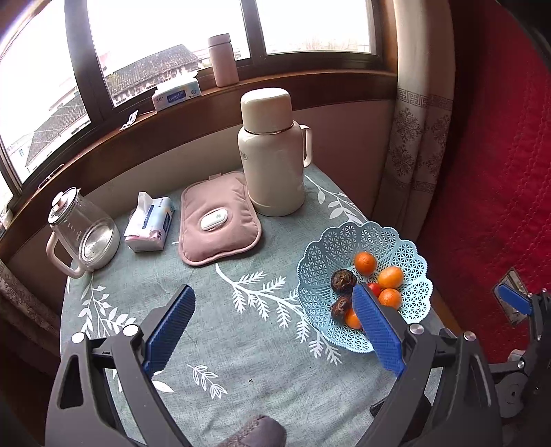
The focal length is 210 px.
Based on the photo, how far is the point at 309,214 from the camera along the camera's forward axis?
17.41 inches

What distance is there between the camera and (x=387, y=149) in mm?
823

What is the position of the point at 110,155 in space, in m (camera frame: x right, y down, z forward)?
(-0.451, -0.198, 0.432)

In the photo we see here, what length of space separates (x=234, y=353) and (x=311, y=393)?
0.428 feet

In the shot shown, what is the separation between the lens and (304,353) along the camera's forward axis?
0.884ft

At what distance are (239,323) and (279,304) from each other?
0.235 ft

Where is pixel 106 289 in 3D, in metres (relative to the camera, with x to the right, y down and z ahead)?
(-0.382, 0.142, 0.360)

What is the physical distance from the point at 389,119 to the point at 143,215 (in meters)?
0.941

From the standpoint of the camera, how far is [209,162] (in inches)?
22.48

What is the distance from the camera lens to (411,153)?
2.248 feet

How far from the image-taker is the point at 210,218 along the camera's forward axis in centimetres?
41.2

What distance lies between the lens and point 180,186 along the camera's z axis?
573mm

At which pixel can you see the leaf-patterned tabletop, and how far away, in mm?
[207,329], 306 mm

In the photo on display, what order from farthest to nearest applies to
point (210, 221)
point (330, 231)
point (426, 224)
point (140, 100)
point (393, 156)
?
point (426, 224) → point (393, 156) → point (140, 100) → point (210, 221) → point (330, 231)

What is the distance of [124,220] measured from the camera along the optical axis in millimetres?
504

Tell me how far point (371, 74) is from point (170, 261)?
83.9cm

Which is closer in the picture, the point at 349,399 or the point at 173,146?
the point at 349,399

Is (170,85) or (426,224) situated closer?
(170,85)
